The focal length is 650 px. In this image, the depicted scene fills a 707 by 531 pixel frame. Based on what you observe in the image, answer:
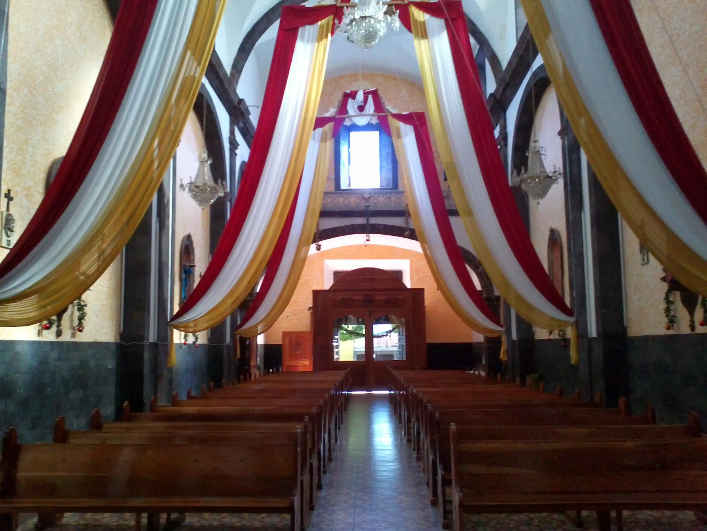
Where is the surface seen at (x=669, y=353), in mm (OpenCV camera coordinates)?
(3436, 957, 7102)

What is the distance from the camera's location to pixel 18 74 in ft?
20.2

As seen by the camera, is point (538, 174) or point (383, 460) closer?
point (383, 460)

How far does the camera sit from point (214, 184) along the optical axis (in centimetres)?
955

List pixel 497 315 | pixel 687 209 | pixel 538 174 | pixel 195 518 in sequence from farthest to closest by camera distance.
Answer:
pixel 497 315 > pixel 538 174 > pixel 195 518 > pixel 687 209

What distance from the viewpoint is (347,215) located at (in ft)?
53.7

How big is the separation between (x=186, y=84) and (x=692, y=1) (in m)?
4.90

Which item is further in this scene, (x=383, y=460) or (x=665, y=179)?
(x=383, y=460)

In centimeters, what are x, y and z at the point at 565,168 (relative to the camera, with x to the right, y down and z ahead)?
(315, -144, 971)

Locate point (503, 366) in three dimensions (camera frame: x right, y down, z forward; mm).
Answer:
(3291, 2203, 14305)

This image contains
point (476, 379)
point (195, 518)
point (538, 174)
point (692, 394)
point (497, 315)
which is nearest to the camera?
point (195, 518)

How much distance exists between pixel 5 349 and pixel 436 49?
198 inches

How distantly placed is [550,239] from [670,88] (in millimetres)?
4823

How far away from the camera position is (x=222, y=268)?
6.60 meters

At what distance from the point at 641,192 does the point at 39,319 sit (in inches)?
147

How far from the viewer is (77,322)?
7.27 meters

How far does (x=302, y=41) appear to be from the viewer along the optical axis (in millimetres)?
6934

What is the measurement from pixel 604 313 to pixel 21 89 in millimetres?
7145

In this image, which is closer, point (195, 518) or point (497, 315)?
point (195, 518)

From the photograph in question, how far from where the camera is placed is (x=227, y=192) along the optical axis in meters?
12.0

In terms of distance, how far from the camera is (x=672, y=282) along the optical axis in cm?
608

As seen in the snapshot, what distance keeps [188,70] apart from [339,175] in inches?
501

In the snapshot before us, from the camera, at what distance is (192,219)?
11.6 metres
